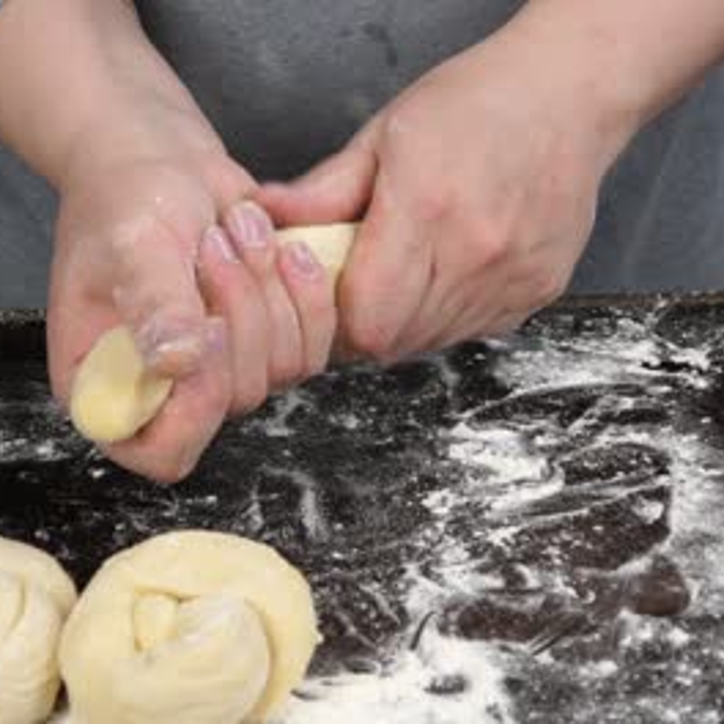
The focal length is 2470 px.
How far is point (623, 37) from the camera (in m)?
0.98
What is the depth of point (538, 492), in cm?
99.8
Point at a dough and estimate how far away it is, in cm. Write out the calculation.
Position in the image: (124, 368)
Edges: (75, 420), (357, 226)
Apparent size = √((357 − 75)² + (420 − 226)²) = 342 px
Physical size ≈ 12.5 cm
Distance = focal length × physical size / apparent size = 2470 × 12.5 / 342 = 90.3 cm
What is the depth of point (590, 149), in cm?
97.5
